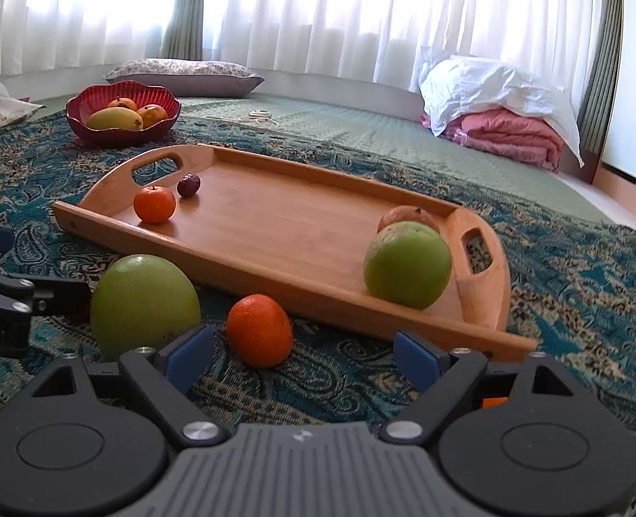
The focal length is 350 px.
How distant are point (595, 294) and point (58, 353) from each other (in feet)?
1.587

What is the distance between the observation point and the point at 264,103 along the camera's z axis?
4.187 ft

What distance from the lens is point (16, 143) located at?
453 mm

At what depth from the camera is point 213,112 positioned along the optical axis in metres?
0.917

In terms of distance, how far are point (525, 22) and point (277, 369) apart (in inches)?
75.80

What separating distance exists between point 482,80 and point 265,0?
1157 millimetres

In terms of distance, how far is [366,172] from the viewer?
1.780 feet

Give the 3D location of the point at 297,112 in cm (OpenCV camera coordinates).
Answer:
(-6.8, -51.1, 114.8)

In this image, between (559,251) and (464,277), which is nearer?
(464,277)

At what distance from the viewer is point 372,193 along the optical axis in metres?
0.416

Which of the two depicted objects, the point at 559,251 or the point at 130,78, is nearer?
the point at 559,251

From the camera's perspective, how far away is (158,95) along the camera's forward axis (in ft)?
1.972

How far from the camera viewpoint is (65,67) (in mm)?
963

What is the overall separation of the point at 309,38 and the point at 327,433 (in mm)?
1843

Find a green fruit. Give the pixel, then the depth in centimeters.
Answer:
(145, 306), 13.9 centimeters

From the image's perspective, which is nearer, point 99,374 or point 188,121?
point 99,374

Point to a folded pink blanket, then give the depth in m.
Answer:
(514, 138), 1.147 m

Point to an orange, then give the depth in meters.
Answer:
[260,330], 0.164 meters

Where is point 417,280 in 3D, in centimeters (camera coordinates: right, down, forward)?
(6.0, 1.3, 20.3)

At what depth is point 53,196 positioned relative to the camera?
0.298 meters
